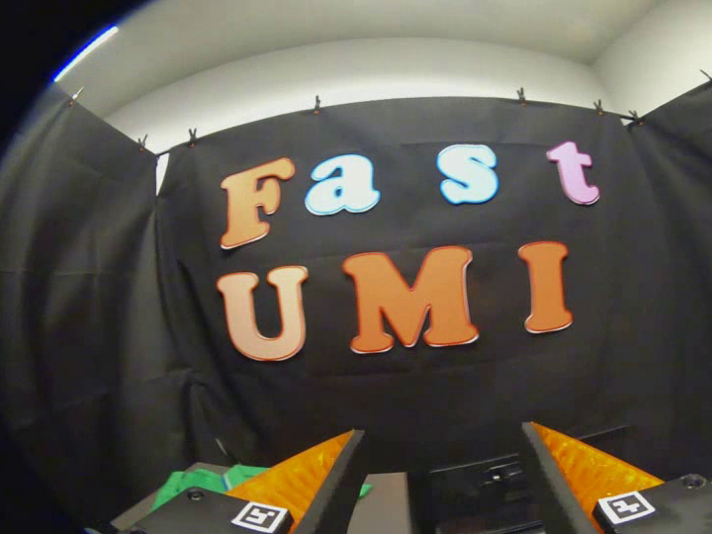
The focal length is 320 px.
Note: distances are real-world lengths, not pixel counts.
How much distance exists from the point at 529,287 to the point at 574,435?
0.635 metres

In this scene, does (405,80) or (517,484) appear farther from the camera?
(405,80)

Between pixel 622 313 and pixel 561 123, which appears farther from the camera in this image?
pixel 561 123

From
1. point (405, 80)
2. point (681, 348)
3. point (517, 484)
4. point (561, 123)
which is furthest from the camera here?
point (405, 80)

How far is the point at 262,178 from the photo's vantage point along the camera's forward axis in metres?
1.204

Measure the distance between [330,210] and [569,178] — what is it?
905 mm

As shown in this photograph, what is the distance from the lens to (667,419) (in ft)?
2.161

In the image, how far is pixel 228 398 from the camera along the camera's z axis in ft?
3.513

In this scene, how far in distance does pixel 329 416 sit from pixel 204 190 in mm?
1118

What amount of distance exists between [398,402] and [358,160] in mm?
973

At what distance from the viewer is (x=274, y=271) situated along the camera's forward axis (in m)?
1.084

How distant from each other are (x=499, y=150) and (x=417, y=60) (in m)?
0.902

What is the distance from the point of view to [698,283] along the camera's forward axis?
0.706m

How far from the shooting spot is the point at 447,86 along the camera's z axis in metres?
1.318

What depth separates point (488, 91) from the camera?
1286 mm

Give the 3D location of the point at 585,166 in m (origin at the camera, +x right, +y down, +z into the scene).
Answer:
(0.883, -0.511, 1.017)

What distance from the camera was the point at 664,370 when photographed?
73.0cm

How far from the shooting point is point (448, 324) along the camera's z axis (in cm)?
94.0

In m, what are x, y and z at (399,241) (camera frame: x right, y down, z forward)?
(0.135, -0.094, 1.034)

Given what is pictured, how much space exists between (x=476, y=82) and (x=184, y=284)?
5.485ft

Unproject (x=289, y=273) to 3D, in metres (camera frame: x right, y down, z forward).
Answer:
(-0.224, 0.020, 1.070)

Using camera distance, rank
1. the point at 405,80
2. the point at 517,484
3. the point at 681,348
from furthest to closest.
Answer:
the point at 405,80 → the point at 681,348 → the point at 517,484
